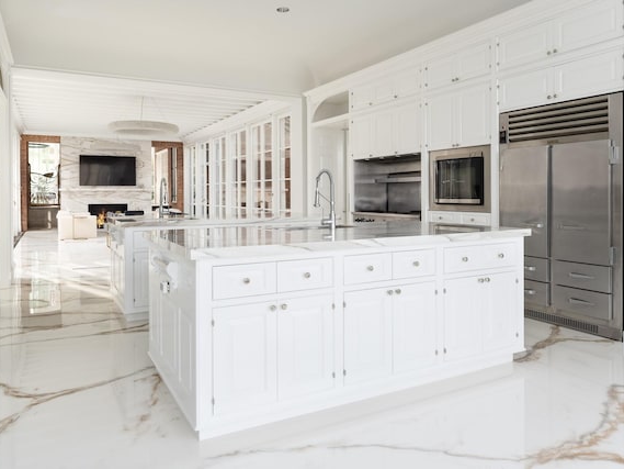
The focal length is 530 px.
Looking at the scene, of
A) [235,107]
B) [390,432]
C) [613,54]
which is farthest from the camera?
[235,107]

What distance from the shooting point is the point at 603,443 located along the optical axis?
2.22 m

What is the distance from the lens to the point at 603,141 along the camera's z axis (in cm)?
384

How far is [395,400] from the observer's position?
268 centimetres

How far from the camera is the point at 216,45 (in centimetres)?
662

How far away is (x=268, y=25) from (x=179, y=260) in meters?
4.38

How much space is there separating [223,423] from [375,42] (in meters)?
5.31

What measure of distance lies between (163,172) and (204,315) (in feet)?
50.8

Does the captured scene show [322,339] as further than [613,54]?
No

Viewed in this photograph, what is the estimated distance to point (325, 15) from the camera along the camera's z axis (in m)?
5.72

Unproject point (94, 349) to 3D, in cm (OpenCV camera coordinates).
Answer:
(-150, 79, 361)

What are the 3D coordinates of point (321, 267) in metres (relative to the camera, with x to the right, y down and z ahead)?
(0.05, 0.16, 2.48)

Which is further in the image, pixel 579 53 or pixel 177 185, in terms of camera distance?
pixel 177 185

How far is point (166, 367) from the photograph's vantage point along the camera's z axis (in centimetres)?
278

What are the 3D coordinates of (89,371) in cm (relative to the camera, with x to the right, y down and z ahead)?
(-134, 83, 316)

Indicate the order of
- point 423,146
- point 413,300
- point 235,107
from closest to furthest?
point 413,300 → point 423,146 → point 235,107

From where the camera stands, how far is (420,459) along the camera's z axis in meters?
2.08

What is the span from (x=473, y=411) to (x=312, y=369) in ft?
2.68

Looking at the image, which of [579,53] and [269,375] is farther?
[579,53]

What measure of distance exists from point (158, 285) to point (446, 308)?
5.23ft

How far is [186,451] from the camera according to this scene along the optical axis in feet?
7.04

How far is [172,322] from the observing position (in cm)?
260

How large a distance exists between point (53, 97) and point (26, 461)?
8.96 metres
